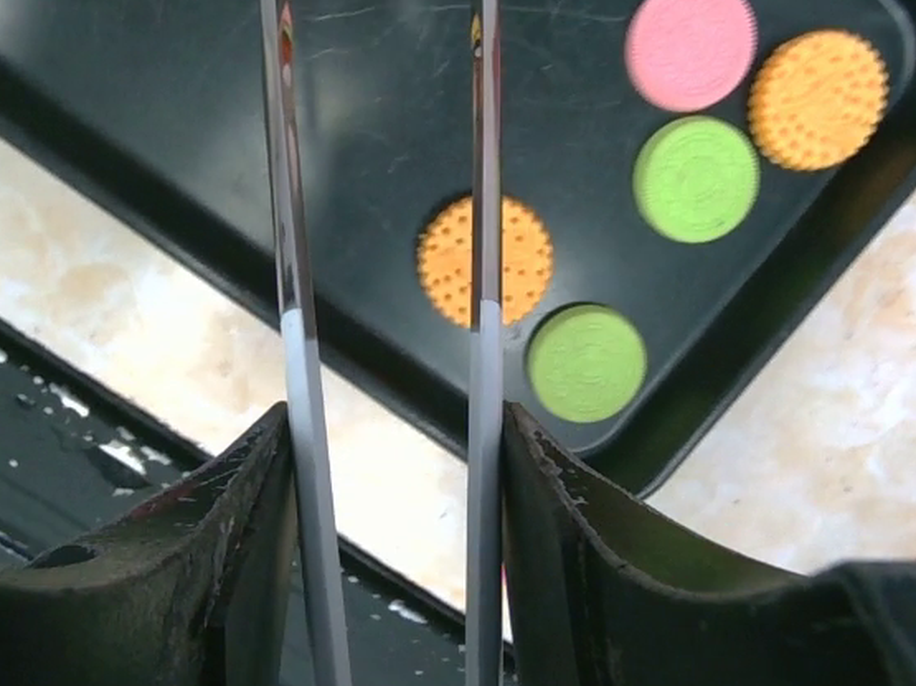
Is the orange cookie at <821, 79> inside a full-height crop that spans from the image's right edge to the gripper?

yes

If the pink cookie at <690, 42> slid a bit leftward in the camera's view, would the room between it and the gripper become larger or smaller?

smaller

